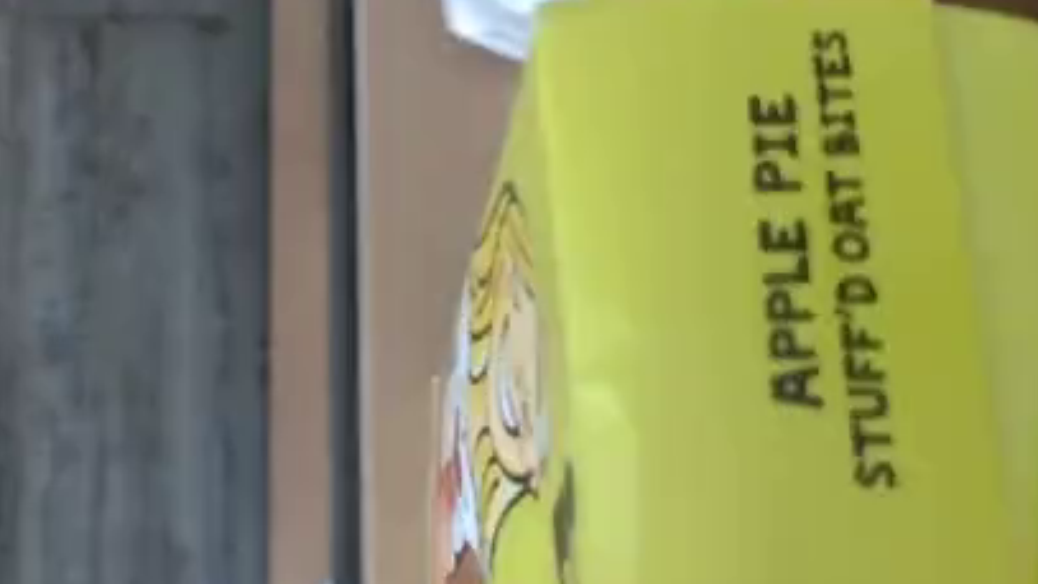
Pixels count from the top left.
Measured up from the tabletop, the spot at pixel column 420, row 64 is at 0.0 cm.
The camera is 27.4 cm above the tabletop.
